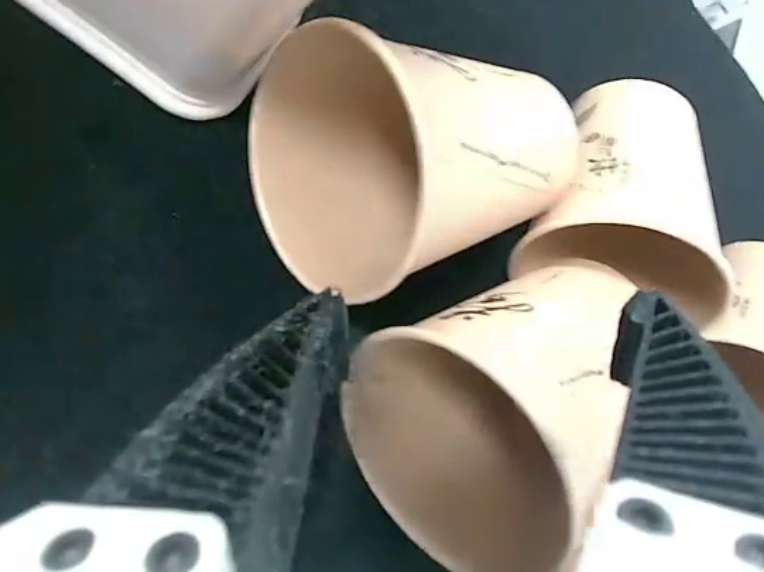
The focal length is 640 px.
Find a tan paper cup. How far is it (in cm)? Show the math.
Pixel: (398, 154)
Edges: (251, 133), (535, 216)
Span in the image = sqrt((535 - 251)^2 + (216 - 133)^2) = 296 px
True span: about 9.4 cm
Distance = focal length * true span / span in the image = 640 * 9.4 / 296 = 20.3 cm
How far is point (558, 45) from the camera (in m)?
0.31
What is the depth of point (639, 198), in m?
0.20
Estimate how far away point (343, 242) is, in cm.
20.2
